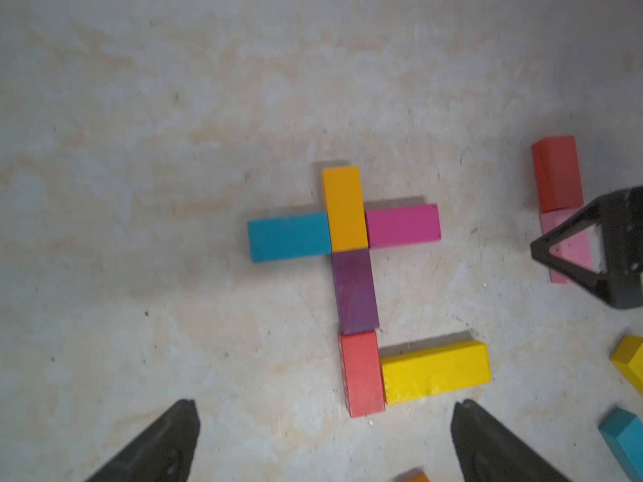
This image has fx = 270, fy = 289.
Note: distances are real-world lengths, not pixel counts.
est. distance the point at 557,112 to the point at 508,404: 0.25 m
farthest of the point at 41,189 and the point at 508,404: the point at 508,404
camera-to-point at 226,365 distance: 0.20 m
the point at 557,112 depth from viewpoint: 0.26 m
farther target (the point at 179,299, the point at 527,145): the point at 527,145
